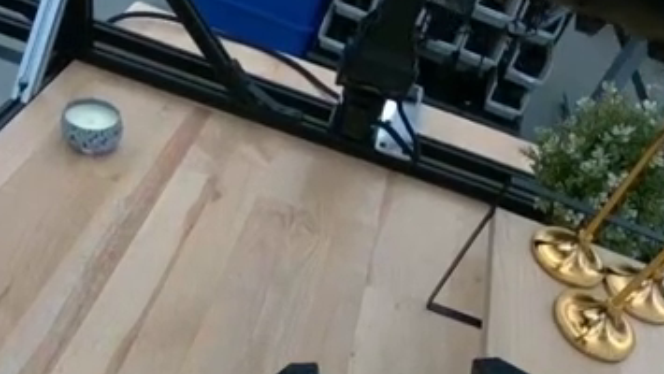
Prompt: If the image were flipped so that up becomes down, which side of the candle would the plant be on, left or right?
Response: Right

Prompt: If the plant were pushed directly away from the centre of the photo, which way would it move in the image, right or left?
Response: Right

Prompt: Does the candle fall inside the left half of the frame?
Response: Yes

